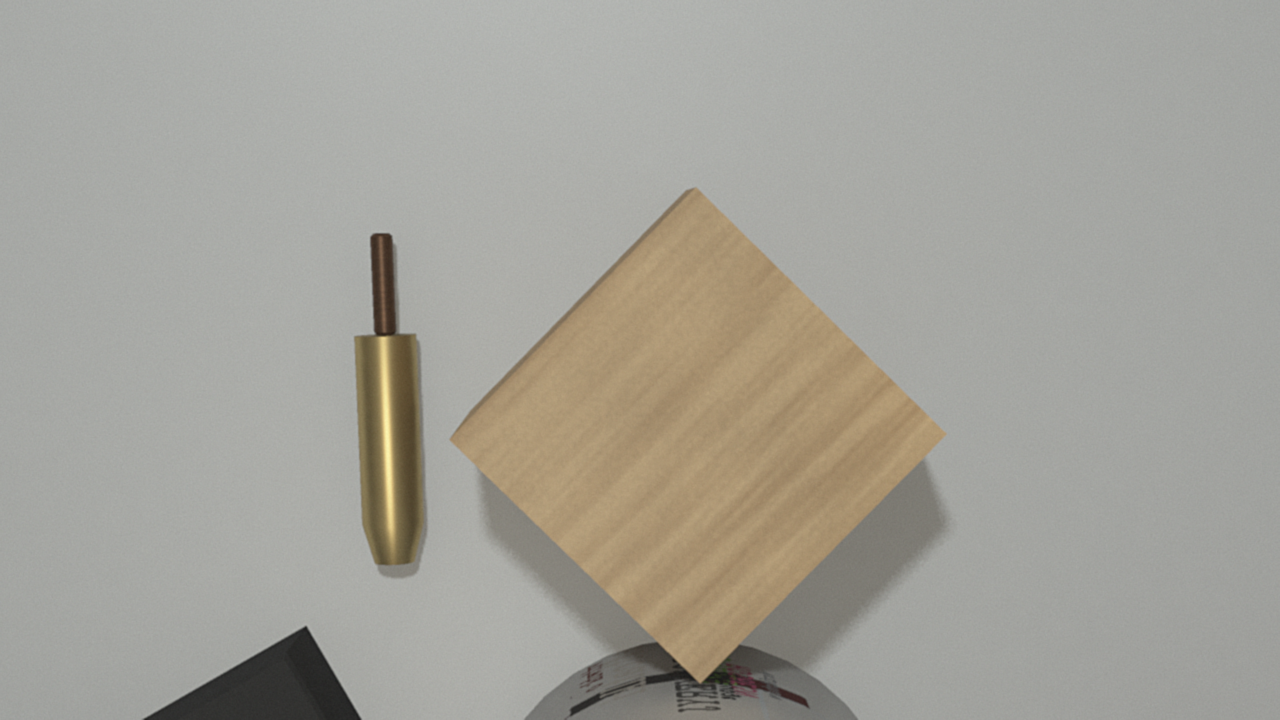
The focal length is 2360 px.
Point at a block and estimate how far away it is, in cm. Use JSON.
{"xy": [696, 434], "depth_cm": 36.8}
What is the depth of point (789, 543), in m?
0.369
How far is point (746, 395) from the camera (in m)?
0.367
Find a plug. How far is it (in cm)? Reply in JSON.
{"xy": [388, 422], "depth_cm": 41.1}
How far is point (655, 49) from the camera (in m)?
0.419
